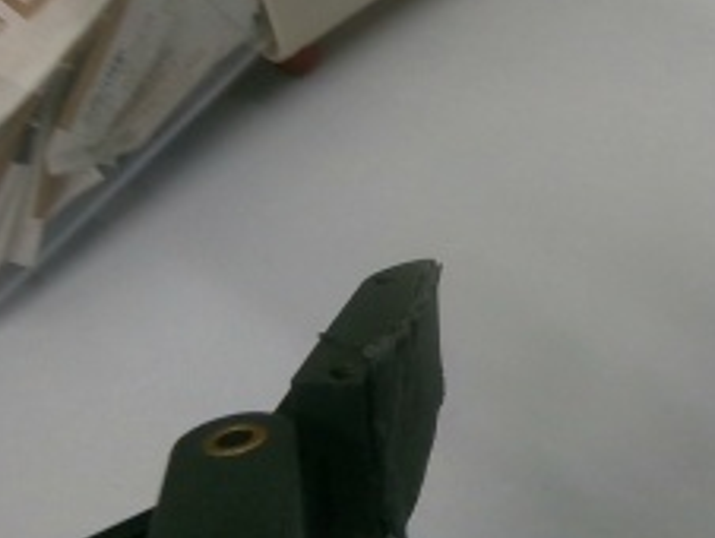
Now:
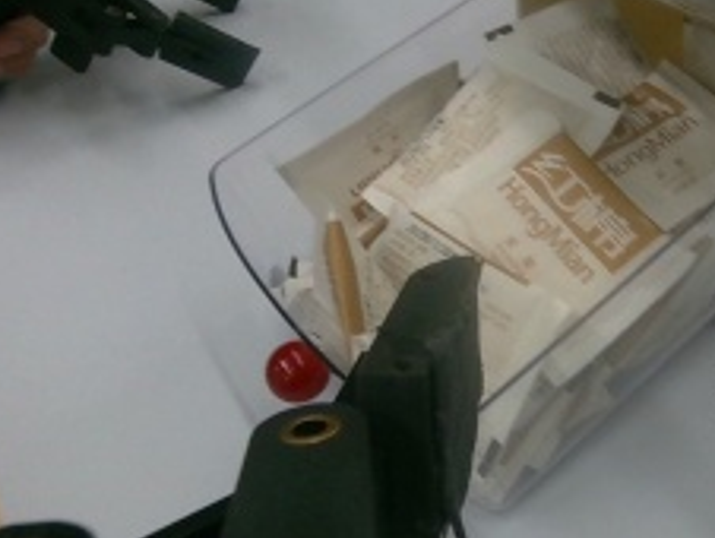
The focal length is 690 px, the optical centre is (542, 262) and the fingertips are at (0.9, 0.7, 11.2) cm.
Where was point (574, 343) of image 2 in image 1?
out of view
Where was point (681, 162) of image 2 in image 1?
out of view
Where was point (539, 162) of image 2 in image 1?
out of view
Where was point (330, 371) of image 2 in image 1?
out of view
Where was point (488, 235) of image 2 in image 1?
out of view
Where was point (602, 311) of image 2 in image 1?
[21, 61]
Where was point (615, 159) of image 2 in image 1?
out of view
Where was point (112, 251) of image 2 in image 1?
out of view
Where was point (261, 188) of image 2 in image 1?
out of view
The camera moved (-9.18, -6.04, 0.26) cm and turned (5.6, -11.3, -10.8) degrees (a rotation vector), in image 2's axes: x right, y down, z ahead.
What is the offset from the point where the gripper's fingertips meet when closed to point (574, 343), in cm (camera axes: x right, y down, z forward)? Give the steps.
Same point in image 1: out of view, so can't triangulate
Estimated depth ≈ 17.4 cm
Right of the camera = (x - centre x) × depth / focal length = (574 - 542) × 17.4 / 690 = 0.8 cm
Down from the camera = (y - centre y) × depth / focal length = (343 - 262) × 17.4 / 690 = 2.0 cm
Offset = (right, down, depth) - fingertips = (0.8, 2.0, 17.4) - (0.9, 0.7, 11.2) = (-0.1, 1.3, 6.2) cm
Would closing now pinch that exact spot? no
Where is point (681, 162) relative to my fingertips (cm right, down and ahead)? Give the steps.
Same point in image 1: out of view, so can't triangulate
Estimated depth ≈ 20.4 cm
Right of the camera = (x - centre x) × depth / focal length = (681 - 542) × 20.4 / 690 = 4.1 cm
Down from the camera = (y - centre y) × depth / focal length = (162 - 262) × 20.4 / 690 = -3.0 cm
Offset = (right, down, depth) - fingertips = (4.1, -3.0, 20.4) - (0.9, 0.7, 11.2) = (3.2, -3.7, 9.2) cm
Would closing now pinch that exact spot? no
